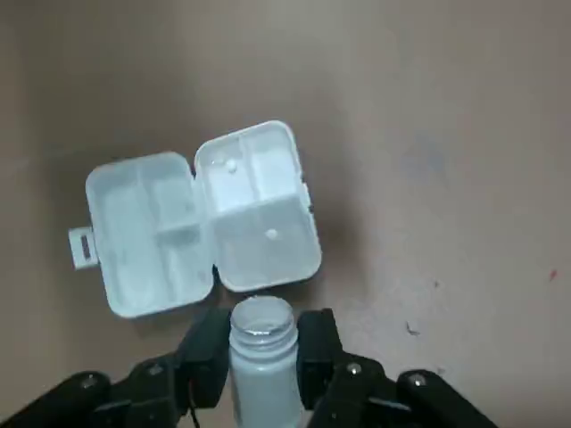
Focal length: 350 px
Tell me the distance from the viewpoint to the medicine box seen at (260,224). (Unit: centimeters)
Around 23.7 cm.
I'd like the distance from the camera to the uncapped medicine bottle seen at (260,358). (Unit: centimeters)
Somewhere near 11.9 cm.
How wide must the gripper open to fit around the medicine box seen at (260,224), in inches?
4.1 in
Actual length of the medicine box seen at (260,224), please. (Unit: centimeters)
16.4 cm end to end.
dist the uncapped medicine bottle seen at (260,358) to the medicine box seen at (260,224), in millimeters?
It comes to 126 mm.
